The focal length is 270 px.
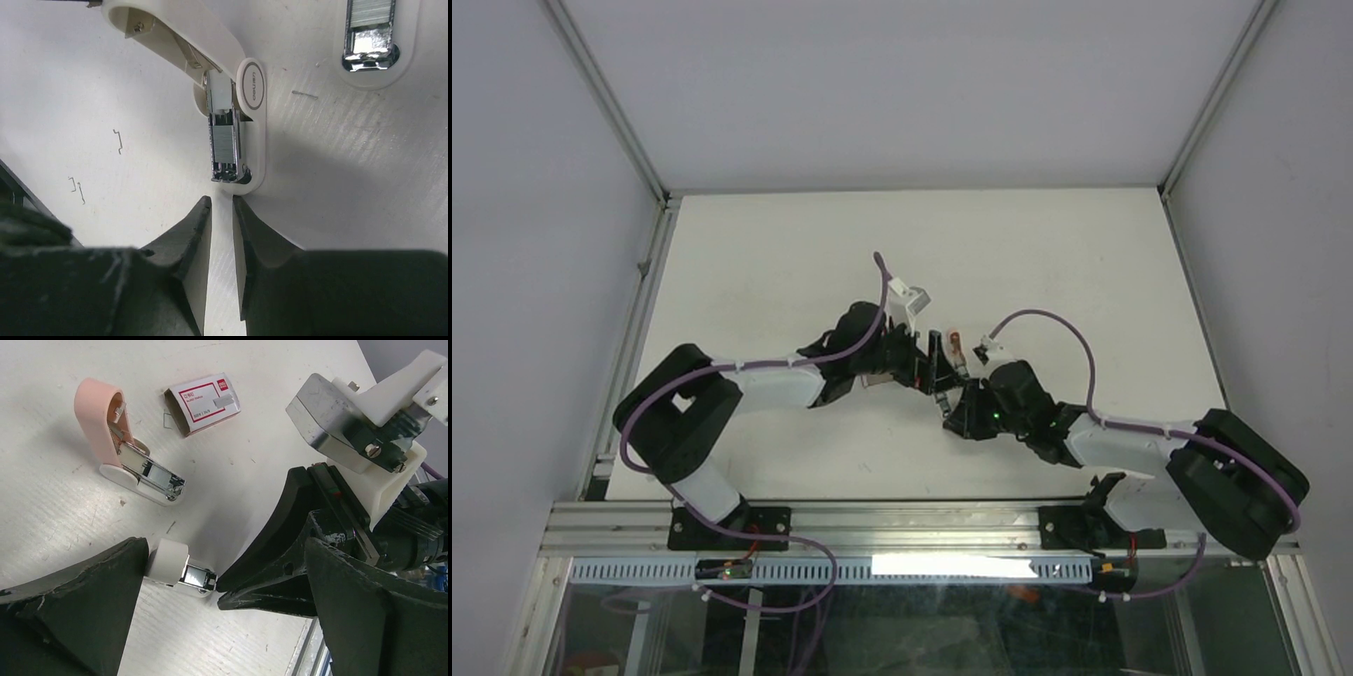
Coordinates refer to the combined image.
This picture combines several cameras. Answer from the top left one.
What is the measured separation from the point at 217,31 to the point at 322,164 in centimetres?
7.2

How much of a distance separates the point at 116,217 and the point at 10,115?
20.7 centimetres

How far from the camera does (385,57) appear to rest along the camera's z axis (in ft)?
0.310

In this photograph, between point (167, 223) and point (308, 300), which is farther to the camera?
point (167, 223)

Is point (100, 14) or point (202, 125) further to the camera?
point (100, 14)

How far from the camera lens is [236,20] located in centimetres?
13.7

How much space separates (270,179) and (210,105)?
4.8 cm

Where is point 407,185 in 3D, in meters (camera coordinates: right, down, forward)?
(0.072, 0.006, 0.106)

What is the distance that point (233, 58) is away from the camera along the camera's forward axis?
0.371 feet

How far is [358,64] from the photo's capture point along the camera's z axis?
3.92 inches

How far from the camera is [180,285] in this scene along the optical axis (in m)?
0.050

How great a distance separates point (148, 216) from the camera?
7.73 inches

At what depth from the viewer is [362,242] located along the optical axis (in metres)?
0.118

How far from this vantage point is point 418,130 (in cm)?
10.2

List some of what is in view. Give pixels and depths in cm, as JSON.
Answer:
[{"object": "open stapler", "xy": [241, 132], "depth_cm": 13.0}]

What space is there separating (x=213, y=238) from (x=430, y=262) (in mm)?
139

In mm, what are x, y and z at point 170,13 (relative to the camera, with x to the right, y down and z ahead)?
(-18, -51, 89)

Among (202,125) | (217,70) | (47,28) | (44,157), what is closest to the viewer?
(217,70)
